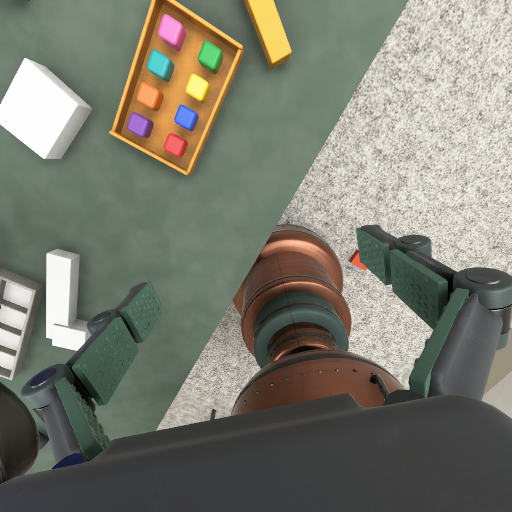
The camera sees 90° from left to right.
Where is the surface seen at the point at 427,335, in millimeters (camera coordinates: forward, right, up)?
(1439, 974, -451)

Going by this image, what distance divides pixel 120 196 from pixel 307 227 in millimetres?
927

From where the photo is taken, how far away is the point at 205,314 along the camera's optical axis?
494 millimetres

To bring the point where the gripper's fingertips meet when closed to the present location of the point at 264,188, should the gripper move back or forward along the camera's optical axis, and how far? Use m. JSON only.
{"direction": "forward", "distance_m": 0.239}

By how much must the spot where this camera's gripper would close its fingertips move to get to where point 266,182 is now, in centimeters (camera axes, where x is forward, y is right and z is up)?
(23.6, 1.8, 12.8)

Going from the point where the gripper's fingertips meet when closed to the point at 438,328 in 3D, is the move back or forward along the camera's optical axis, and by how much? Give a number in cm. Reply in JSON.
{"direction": "back", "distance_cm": 9.7}

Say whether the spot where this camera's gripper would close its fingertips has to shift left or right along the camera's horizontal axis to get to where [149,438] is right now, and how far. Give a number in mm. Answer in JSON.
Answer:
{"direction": "left", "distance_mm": 21}

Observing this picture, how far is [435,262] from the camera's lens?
0.105 m

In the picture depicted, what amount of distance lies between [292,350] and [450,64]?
123.1cm

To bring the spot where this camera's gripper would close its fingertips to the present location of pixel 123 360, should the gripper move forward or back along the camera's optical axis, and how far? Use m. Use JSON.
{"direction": "back", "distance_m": 0.041}

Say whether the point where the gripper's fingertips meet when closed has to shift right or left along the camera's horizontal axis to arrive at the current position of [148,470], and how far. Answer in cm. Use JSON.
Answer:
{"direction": "left", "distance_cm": 1.6}

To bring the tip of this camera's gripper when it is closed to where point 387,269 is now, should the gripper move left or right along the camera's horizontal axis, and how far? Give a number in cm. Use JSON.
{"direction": "right", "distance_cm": 7.0}

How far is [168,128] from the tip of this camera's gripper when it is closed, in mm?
312

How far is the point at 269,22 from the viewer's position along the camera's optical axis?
12.22 inches

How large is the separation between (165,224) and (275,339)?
46.6 cm

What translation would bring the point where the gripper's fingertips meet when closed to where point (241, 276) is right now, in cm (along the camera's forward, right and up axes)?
(29.5, -2.5, -2.7)

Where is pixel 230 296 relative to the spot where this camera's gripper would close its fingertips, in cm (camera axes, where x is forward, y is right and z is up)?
(31.0, -4.7, -6.6)

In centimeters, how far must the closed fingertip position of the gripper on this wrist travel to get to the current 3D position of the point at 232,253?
28.2

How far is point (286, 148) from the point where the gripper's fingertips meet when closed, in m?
0.284

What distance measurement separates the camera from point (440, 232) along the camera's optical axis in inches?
48.15
